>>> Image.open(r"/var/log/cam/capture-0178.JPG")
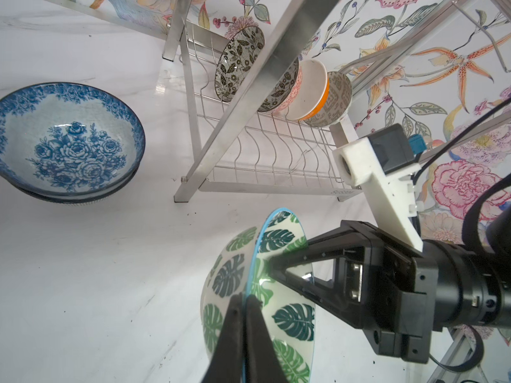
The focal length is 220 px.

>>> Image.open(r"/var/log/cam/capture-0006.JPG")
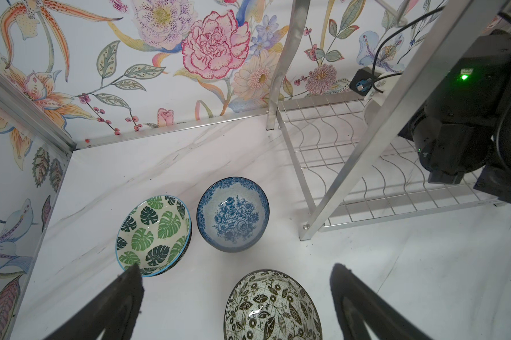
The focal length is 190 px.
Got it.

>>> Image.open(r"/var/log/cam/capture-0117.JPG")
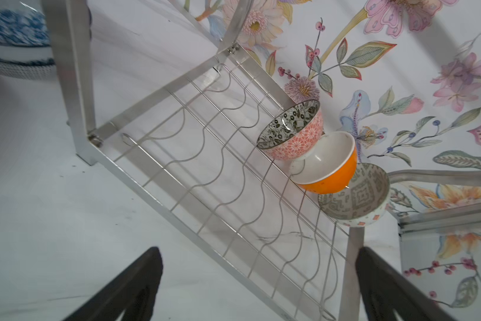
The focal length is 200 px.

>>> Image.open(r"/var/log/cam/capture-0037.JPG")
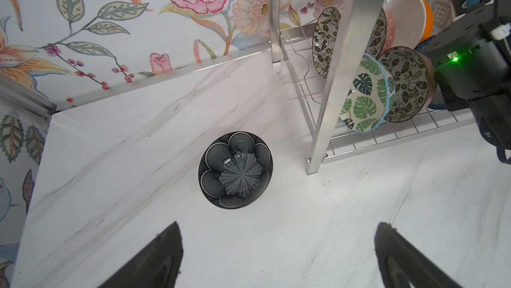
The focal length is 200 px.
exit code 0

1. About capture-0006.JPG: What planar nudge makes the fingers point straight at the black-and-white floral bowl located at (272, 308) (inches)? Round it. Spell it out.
Two inches right, eight inches down.
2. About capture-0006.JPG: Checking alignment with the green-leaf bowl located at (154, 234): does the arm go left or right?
Left.
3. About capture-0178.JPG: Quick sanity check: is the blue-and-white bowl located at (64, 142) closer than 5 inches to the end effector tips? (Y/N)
N.
